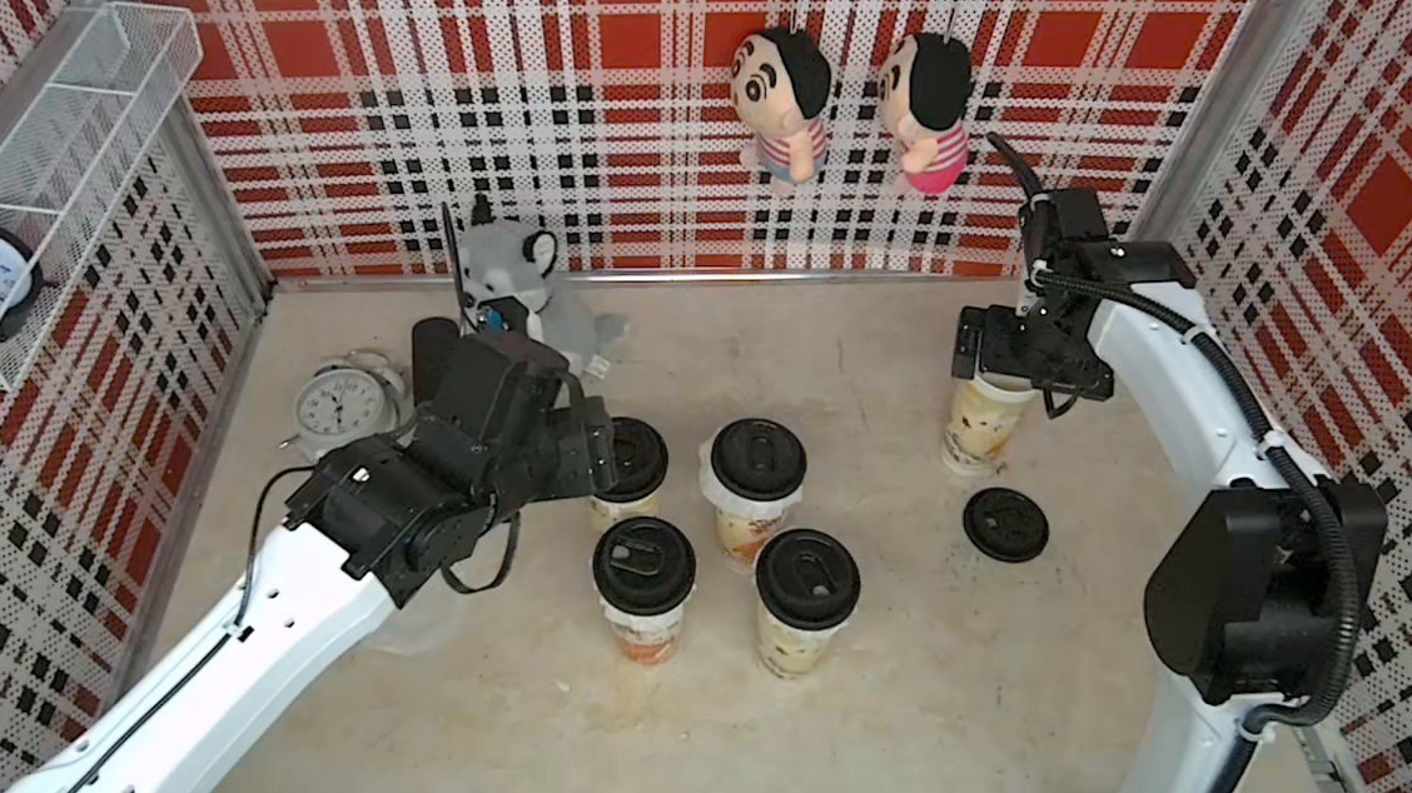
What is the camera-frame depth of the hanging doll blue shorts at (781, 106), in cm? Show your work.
Physical span ≈ 16.7 cm
Opposite edges: (781, 25), (781, 188)
Span in the image = 188 − 25 = 163 px
Focal length ≈ 920 px
Distance from the camera = focal length × physical span ÷ span in the image = 920 × 16.7 ÷ 163 = 94.3 cm
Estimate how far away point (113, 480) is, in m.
0.954
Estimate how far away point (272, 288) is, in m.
1.269
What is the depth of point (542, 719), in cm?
87.5
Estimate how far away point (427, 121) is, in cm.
109.6
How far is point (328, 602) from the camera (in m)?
0.448
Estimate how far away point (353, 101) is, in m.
1.064
